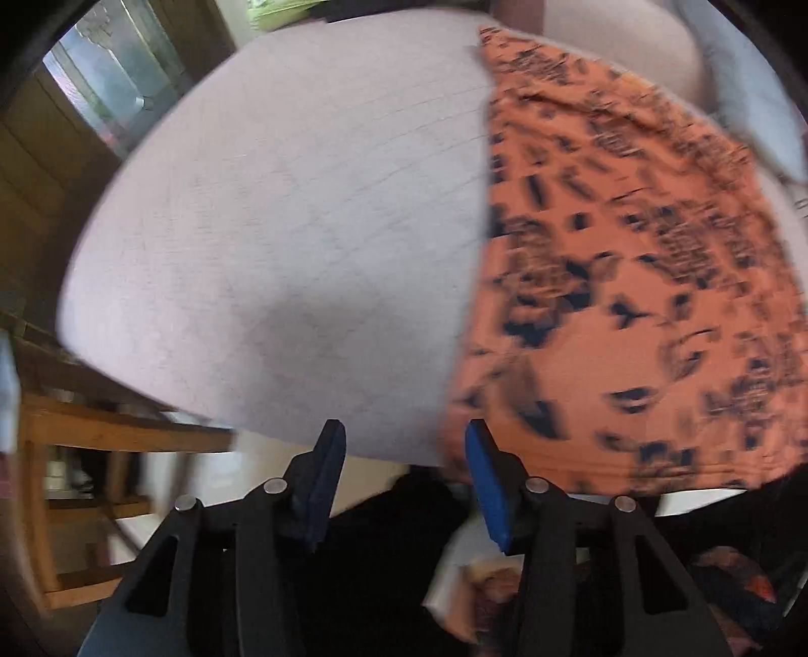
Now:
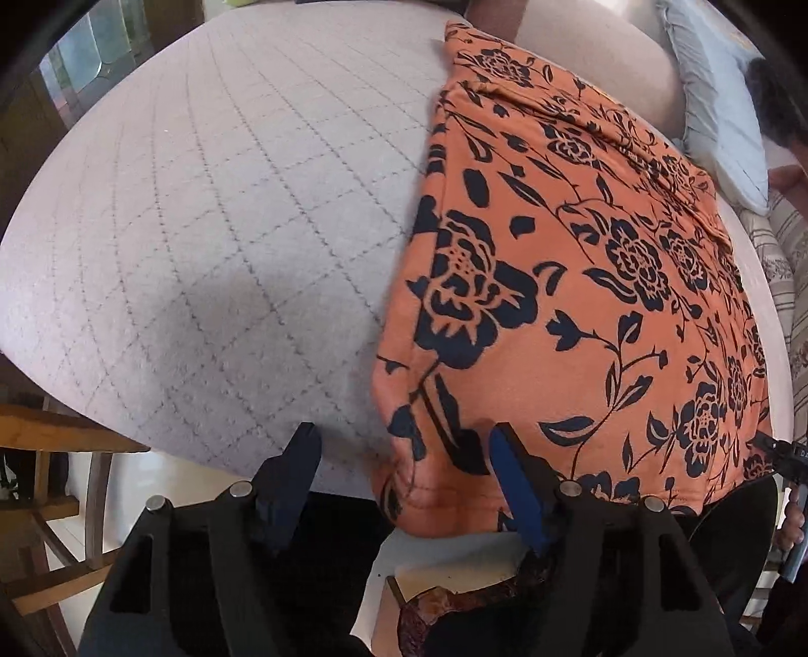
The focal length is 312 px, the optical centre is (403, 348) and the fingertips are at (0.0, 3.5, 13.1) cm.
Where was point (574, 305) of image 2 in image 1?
[632, 288]
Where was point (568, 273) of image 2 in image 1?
[623, 260]
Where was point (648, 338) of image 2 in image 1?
[700, 316]
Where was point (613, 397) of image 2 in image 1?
[670, 370]
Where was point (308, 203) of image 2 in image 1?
[394, 215]
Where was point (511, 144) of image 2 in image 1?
[562, 146]
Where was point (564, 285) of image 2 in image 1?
[621, 271]
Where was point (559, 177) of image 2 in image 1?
[608, 171]
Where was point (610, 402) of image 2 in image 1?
[667, 374]
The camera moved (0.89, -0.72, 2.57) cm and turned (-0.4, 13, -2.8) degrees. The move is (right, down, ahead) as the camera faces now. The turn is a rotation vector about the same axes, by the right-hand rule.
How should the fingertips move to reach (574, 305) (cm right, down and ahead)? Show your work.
Same point in image 1: (632, 288)
Lens distortion: too large to triangulate
Depth ≈ 14.2 cm
Right of the camera ≈ 8.8 cm
Down from the camera ≈ -2.2 cm
Offset = (right, down, depth) − fingertips = (8.8, -2.2, 14.2) − (0.0, 3.5, 13.1) = (8.8, -5.7, 1.1) cm
Between the fingers? no
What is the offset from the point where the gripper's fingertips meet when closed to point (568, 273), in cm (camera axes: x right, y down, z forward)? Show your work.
Same point in image 1: (623, 260)
Lens distortion: too large to triangulate
Depth ≈ 14.6 cm
Right of the camera ≈ 8.8 cm
Down from the camera ≈ -4.0 cm
Offset = (right, down, depth) − fingertips = (8.8, -4.0, 14.6) − (0.0, 3.5, 13.1) = (8.8, -7.5, 1.5) cm
Between the fingers? no
